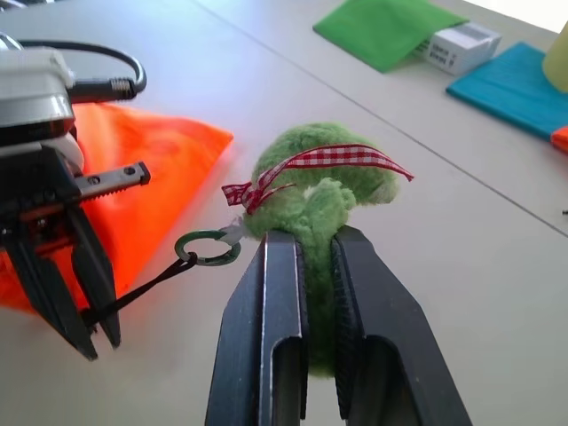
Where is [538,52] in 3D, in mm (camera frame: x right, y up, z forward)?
(337, 209, 451)

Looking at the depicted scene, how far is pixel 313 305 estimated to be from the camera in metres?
0.076

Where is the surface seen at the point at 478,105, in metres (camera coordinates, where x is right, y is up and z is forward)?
(0.214, 0.116, 0.373)

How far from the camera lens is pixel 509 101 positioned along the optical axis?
0.374 m

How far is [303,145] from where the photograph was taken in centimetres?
11.1

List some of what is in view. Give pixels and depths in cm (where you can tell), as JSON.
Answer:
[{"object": "green fuzzy charm", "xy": [314, 191], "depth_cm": 9.2}, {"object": "small green ring", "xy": [208, 247]}]

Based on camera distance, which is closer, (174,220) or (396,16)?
(174,220)

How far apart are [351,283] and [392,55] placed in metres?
0.438

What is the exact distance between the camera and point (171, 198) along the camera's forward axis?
0.877 feet

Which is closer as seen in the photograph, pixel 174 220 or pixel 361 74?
pixel 174 220

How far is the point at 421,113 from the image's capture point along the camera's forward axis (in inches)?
14.57

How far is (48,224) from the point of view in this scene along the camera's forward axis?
0.167 metres

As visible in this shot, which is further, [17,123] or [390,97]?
[390,97]

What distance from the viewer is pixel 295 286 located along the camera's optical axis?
0.067 m

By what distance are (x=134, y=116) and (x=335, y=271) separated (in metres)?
0.293

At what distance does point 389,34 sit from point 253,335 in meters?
0.479

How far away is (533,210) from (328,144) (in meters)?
0.256

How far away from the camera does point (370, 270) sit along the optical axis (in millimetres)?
71
